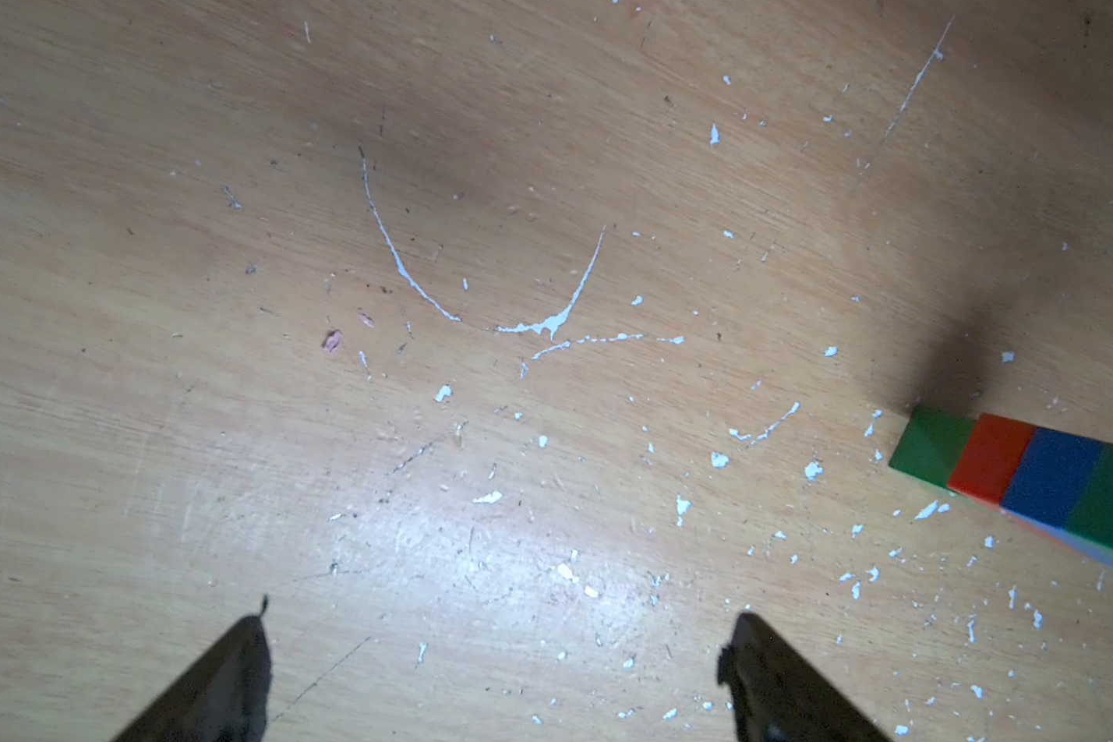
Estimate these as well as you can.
The range from the camera to the blue block @ [1048, 485] is 0.186 m.
The estimate for the length of the blue block @ [1048, 485] is 0.031 m.
